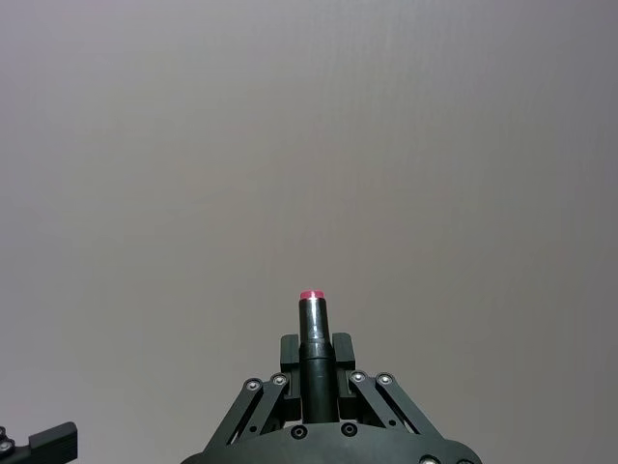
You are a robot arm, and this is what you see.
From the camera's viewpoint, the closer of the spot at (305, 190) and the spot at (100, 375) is the spot at (305, 190).
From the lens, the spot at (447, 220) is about 28.1 centimetres away.
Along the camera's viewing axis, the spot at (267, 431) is 12.0 centimetres out.
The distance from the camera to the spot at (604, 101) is 24.3 centimetres.
